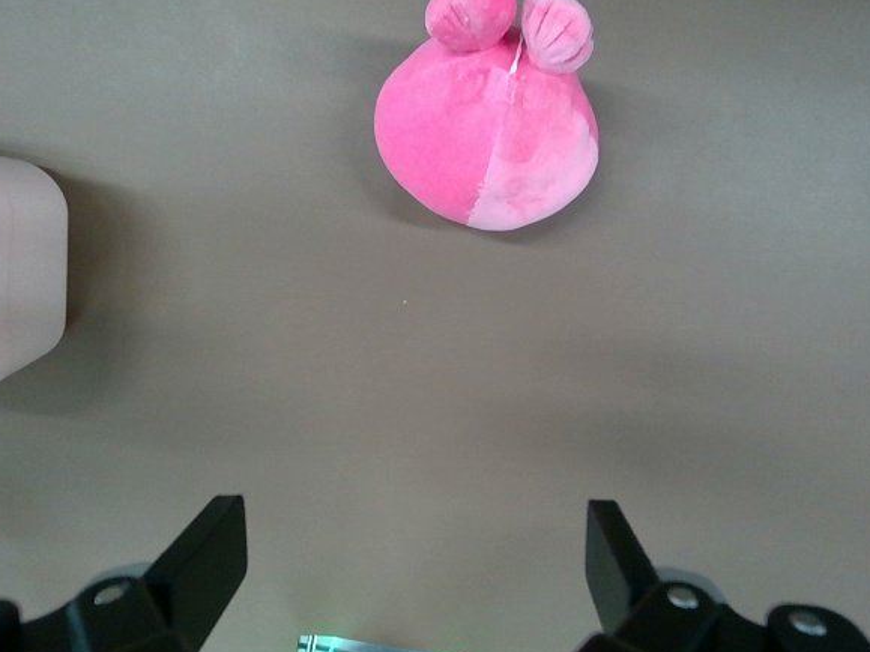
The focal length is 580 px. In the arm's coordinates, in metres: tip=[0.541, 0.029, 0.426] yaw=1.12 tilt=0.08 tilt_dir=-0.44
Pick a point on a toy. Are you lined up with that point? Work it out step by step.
Toy: at (489, 128)
Going straight down, the gripper lands at: (444, 280)
Error right in the image ≈ 0.036 m
Error up in the image ≈ 0.133 m
Image right, in the arm's axes = (cos(yaw), sin(yaw)) = (cos(1.12), sin(1.12)) = (0.436, 0.900)
Image up, in the arm's axes = (-sin(yaw), cos(yaw)) = (-0.900, 0.436)
Move = error right × image right + error up × image up = 0.036 × (0.436, 0.900) + 0.133 × (-0.900, 0.436) = (-0.104, 0.090) m
Target = tip + move = (0.541, 0.029) + (-0.104, 0.090) = (0.437, 0.119) m
Distance to move = √((-0.104)² + 0.090²) = 0.138 m
Lined up (within 0.02 m)? 0.138 ≥ 0.02, so no
